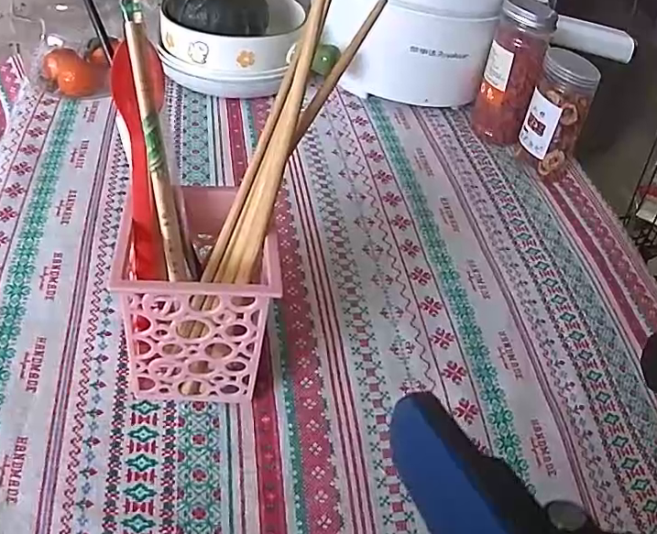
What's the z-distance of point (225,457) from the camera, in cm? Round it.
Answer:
29
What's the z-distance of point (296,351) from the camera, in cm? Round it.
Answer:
35
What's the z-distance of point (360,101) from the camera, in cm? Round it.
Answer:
58
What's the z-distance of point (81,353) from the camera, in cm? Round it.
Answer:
31
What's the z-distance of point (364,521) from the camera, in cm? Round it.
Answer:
28
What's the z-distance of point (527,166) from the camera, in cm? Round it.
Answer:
55
